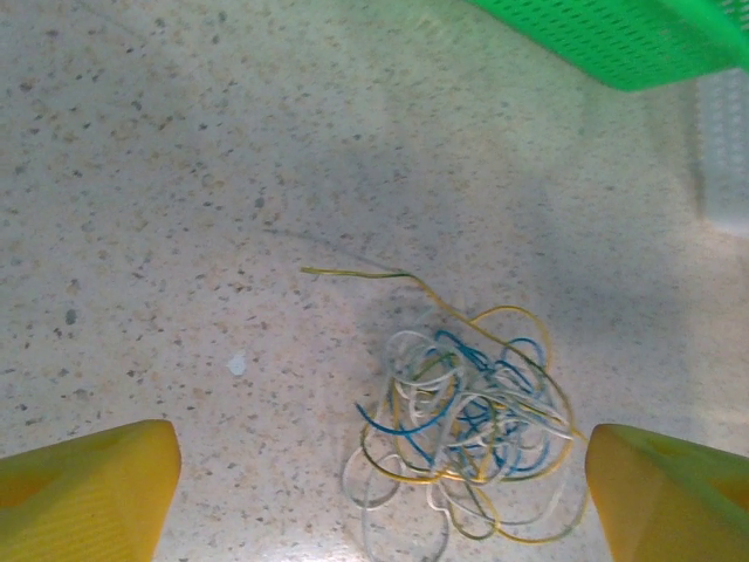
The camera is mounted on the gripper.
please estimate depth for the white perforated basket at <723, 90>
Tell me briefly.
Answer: The white perforated basket at <723, 90> sits about 0.367 m away.
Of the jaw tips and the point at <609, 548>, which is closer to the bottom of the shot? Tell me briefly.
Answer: The point at <609, 548> is closer to the bottom edge than the jaw tips.
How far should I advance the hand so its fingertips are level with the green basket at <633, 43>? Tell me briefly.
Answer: 0.238 m from the fingertips.
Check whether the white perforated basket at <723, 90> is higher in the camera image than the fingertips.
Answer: Yes.
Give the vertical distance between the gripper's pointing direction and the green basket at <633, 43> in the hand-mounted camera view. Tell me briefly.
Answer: Moving 0.076 m up aligns it.
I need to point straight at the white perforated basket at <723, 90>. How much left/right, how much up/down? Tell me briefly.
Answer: Correction is 0.277 m to the right and 0.043 m up.
